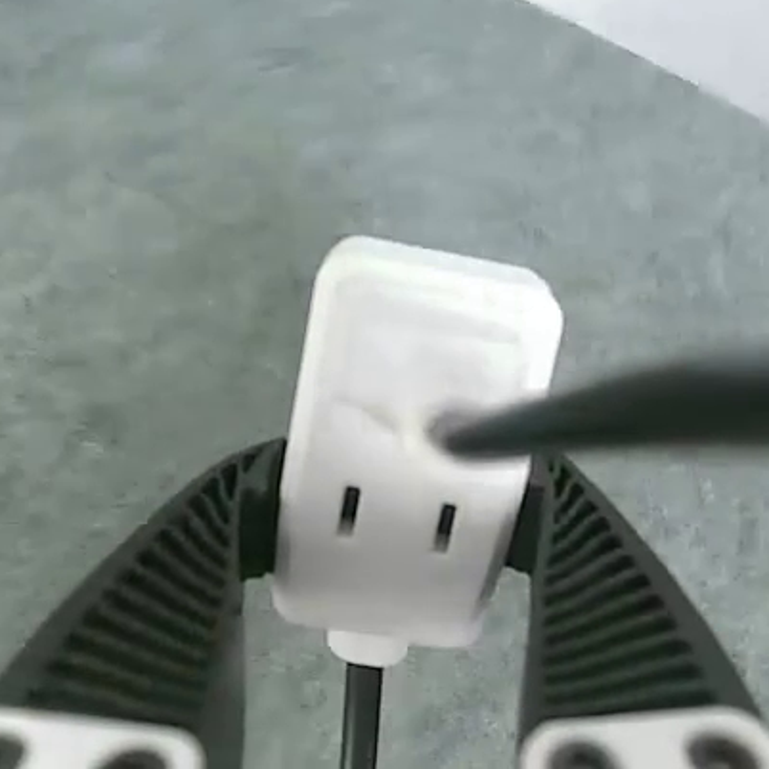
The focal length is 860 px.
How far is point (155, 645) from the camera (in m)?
0.086
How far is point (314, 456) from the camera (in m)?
0.115
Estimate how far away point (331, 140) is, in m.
0.307
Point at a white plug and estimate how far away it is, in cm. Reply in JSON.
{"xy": [395, 530], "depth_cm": 11.7}
